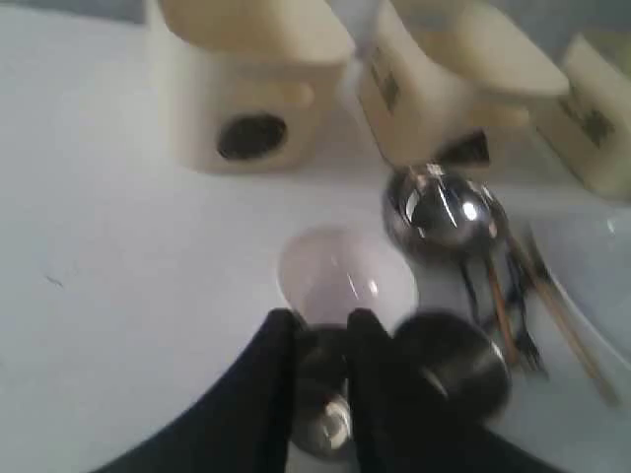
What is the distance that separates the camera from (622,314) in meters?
0.47

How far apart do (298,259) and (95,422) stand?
19.6 centimetres

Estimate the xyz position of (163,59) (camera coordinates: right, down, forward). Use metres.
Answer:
(-0.121, -0.125, 0.392)

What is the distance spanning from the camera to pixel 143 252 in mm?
395

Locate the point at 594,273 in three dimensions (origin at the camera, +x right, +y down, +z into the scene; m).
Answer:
(0.286, 0.060, 0.500)

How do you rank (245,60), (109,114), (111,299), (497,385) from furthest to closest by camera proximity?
(109,114), (245,60), (111,299), (497,385)

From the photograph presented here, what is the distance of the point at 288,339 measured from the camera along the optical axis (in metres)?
0.10

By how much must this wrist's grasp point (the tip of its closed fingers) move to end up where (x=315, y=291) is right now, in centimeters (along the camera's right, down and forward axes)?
(-0.1, 3.2, 28.8)

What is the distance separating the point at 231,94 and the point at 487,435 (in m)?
0.39

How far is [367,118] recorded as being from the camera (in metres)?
0.62

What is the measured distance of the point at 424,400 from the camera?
0.08 m

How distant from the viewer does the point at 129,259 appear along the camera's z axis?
0.39 m

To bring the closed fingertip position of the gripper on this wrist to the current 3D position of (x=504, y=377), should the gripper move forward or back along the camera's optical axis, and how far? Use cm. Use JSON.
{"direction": "forward", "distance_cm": 19.3}

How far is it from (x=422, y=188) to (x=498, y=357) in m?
0.21

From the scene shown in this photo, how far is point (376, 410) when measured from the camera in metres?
0.08

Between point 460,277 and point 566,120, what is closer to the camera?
point 460,277

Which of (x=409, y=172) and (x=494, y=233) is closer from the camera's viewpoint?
(x=494, y=233)

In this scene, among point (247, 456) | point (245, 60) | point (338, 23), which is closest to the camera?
point (247, 456)

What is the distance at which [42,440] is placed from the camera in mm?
282

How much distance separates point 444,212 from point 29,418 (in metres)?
0.38

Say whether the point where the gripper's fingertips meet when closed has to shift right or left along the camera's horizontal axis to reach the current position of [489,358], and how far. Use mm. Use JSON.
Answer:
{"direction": "right", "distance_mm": 115}

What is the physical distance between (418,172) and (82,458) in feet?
1.27

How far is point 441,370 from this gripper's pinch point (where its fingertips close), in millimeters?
252

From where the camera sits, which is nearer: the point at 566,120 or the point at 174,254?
the point at 174,254

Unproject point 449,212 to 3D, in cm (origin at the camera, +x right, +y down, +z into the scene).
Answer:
(13.5, -0.2, 48.4)

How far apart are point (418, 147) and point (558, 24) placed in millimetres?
411

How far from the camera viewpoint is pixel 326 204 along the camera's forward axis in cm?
49.2
